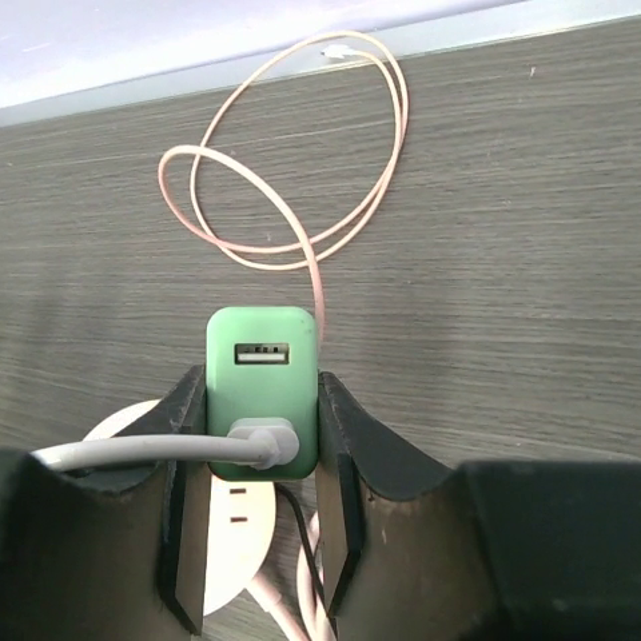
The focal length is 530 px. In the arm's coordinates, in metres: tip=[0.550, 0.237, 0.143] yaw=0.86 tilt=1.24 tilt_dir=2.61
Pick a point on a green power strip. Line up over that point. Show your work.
Green power strip: pixel (262, 347)
Where the gripper would land: (267, 382)
Offset right in the picture ≈ 0.012 m
Offset up in the picture ≈ 0.003 m
Picture right, in the arm's axes = (cos(yaw), sin(yaw)) = (cos(0.86), sin(0.86)) = (0.652, 0.758)
Picture up, in the arm's axes = (-sin(yaw), cos(yaw)) = (-0.758, 0.652)
Move = offset right · picture right + offset up · picture up = 0.012 · (0.652, 0.758) + 0.003 · (-0.758, 0.652) = (0.006, 0.011) m
New position = tip + move = (0.550, 0.237) + (0.006, 0.011) = (0.556, 0.248) m
Distance to move = √(0.006² + 0.011²) = 0.013 m
Lined up already (within 0.02 m)? 0.013 < 0.02, so yes
